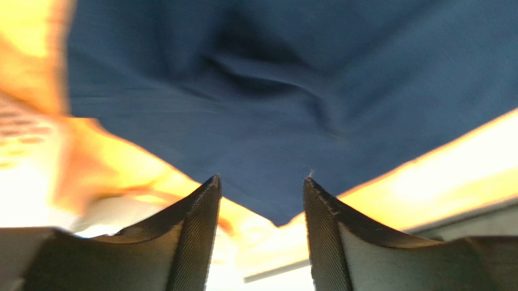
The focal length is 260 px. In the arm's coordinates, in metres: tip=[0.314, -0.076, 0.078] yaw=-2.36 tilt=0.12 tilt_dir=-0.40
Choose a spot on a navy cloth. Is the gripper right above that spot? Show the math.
Navy cloth: pixel (270, 91)
Spot straight below the gripper: (266, 108)
Gap right in the picture ≈ 0.002 m
Gap up in the picture ≈ 0.015 m
Picture right, in the arm's axes = (cos(yaw), sin(yaw)) = (cos(-2.36), sin(-2.36)) = (-0.710, -0.704)
Picture up, in the arm's axes = (-sin(yaw), cos(yaw)) = (0.704, -0.710)
Move = gap right × picture right + gap up × picture up = 0.002 × (-0.710, -0.704) + 0.015 × (0.704, -0.710) = (0.009, -0.012) m
New position = tip + move = (0.314, -0.076) + (0.009, -0.012) = (0.323, -0.088) m
Length of the move = √(0.009² + (-0.012)²) = 0.015 m
Lined up (within 0.02 m)? 0.015 < 0.02, so yes
